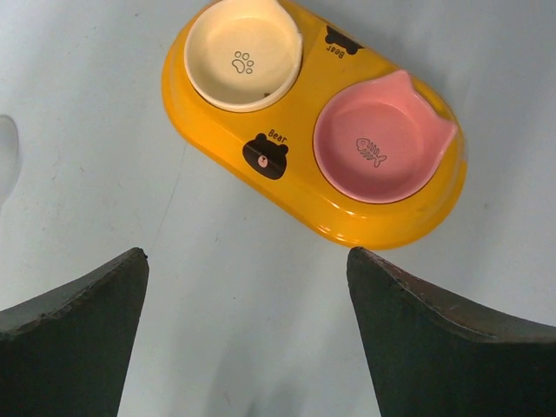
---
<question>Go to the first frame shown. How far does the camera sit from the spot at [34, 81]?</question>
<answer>approx. 456 mm</answer>
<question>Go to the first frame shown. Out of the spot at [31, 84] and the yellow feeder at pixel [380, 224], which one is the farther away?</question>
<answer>the spot at [31, 84]</answer>
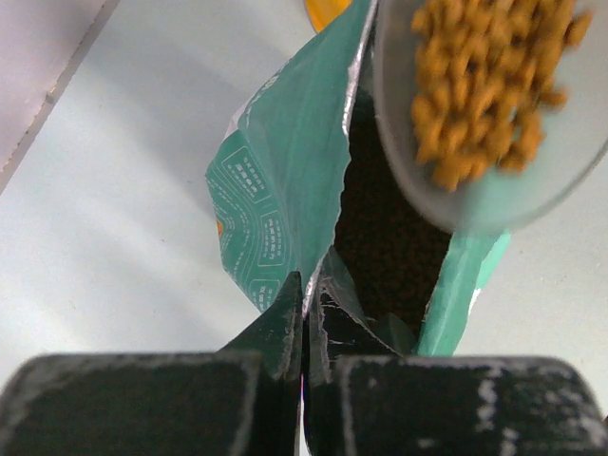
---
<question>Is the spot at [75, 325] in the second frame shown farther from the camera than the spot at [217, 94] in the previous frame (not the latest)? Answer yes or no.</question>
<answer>yes</answer>
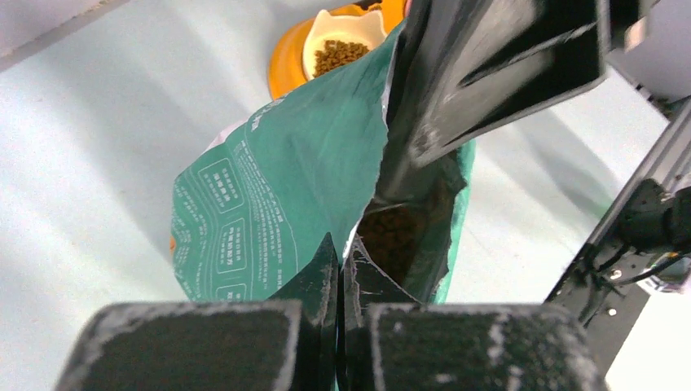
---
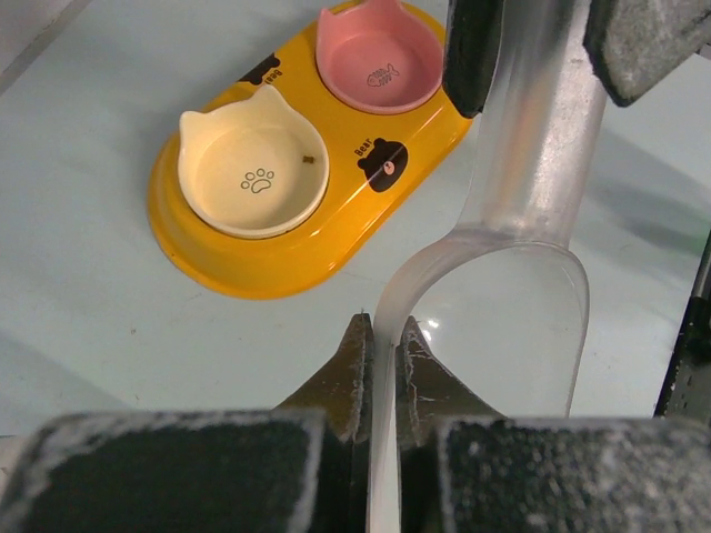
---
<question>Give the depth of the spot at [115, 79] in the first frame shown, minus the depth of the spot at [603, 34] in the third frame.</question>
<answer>332 mm</answer>
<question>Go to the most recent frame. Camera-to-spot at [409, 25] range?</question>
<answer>approx. 489 mm</answer>
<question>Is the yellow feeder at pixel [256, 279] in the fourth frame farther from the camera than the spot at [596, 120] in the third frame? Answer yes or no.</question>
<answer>no</answer>
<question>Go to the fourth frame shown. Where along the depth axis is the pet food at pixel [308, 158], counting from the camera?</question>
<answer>approx. 450 mm</answer>
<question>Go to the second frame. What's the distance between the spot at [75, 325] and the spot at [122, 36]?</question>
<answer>approx. 363 mm</answer>
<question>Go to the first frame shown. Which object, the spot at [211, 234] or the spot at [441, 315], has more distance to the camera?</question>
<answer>the spot at [211, 234]</answer>
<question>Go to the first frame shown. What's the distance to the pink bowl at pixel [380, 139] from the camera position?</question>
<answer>approx. 414 mm</answer>
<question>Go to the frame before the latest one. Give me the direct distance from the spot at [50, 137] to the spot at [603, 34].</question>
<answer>approx. 540 mm</answer>
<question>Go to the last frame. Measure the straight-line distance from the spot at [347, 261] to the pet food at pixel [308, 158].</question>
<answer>approx. 102 mm</answer>
